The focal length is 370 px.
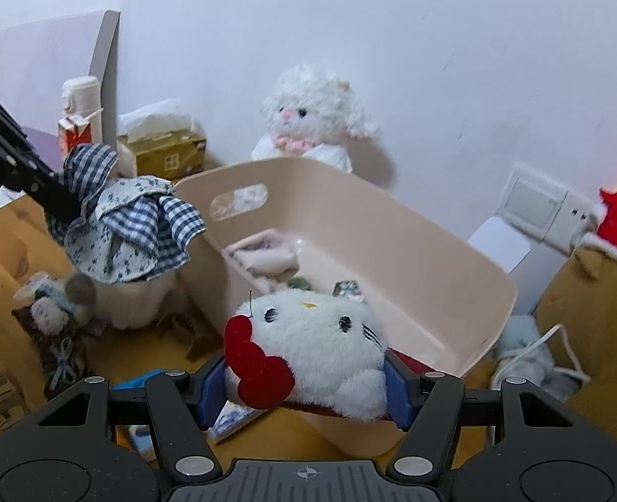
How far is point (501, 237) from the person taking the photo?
0.373m

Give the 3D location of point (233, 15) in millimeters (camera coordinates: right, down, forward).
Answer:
(-122, -393, 519)

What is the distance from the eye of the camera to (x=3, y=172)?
0.435ft

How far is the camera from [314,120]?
442 millimetres

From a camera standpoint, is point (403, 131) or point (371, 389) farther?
point (403, 131)

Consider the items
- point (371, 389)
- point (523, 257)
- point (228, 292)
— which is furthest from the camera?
point (523, 257)

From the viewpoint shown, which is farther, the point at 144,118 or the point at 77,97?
the point at 144,118

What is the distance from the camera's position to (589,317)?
0.329 m

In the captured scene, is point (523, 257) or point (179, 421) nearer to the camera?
point (179, 421)

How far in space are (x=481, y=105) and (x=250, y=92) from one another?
364 mm

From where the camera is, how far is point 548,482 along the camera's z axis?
0.043 m

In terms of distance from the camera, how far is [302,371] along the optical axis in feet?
0.383

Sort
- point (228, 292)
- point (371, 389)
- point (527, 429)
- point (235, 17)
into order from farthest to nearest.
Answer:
point (235, 17), point (228, 292), point (371, 389), point (527, 429)

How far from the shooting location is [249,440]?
0.262m

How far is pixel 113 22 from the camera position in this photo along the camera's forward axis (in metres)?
0.594

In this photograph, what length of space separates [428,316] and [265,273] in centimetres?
19.0

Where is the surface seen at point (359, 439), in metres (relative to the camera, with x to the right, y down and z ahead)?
(0.036, 0.133, 0.237)

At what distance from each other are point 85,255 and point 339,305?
0.167m

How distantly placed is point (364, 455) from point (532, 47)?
50.7 cm

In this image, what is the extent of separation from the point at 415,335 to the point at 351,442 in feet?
0.555

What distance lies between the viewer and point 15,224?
0.424m

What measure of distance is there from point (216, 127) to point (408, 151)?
345mm

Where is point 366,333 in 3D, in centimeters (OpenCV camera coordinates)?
(2.1, 2.9, 12.8)
